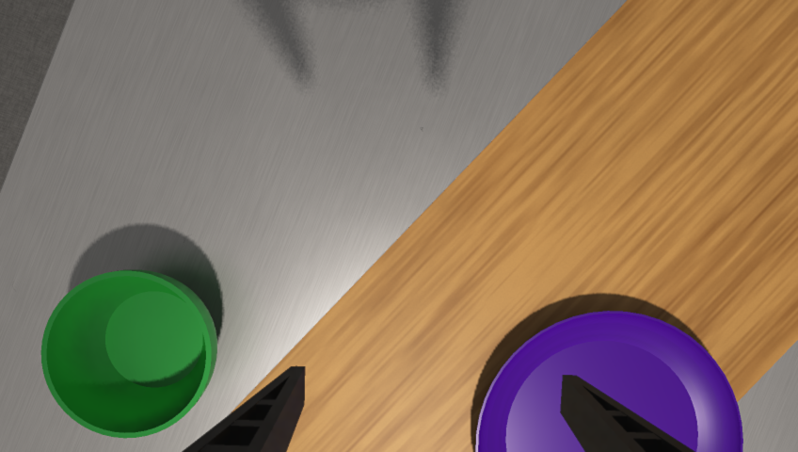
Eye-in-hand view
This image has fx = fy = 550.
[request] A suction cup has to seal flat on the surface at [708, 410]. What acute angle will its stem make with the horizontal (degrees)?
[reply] Approx. 66 deg
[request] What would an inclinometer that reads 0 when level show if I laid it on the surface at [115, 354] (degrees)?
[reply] Approx. 0 deg
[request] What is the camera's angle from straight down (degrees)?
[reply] Approx. 2 deg
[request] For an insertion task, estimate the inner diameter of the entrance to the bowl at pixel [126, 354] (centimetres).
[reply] Approx. 8.0 centimetres
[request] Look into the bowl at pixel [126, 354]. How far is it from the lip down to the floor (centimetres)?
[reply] Approx. 3.3 centimetres
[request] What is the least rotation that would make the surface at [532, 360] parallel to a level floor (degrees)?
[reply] Approx. 24 deg
